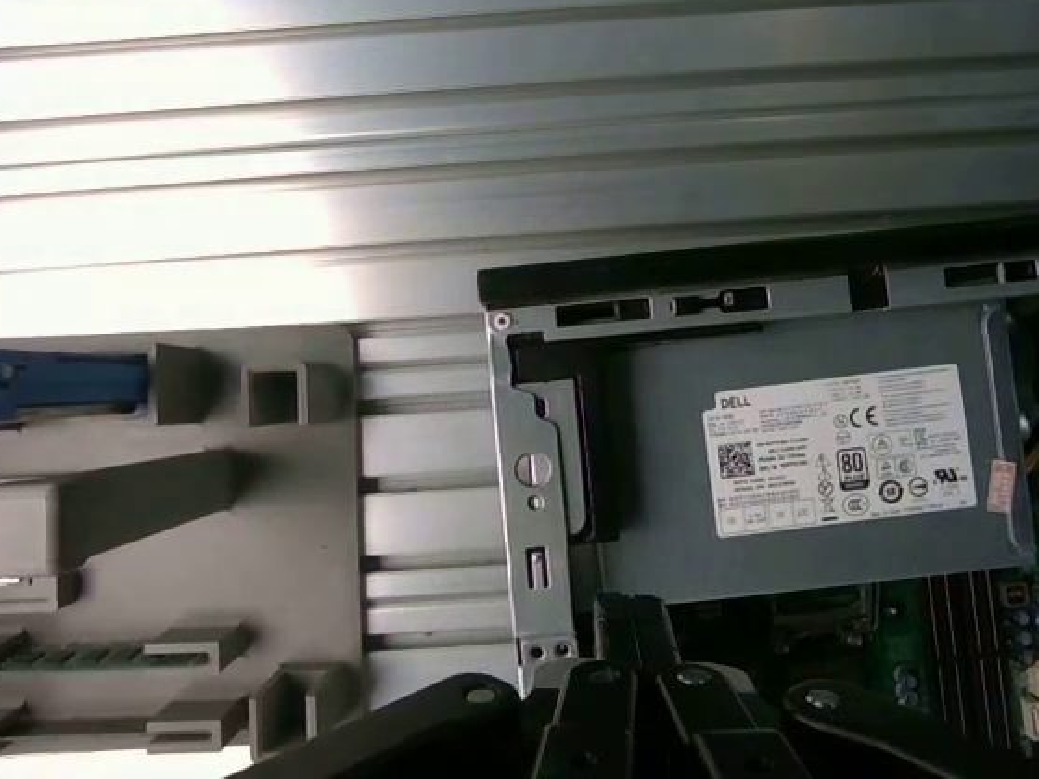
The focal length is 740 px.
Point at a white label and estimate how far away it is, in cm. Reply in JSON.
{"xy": [869, 446], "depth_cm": 21.5}
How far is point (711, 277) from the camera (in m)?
0.207
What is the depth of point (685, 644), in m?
0.345
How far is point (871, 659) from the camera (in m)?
0.348
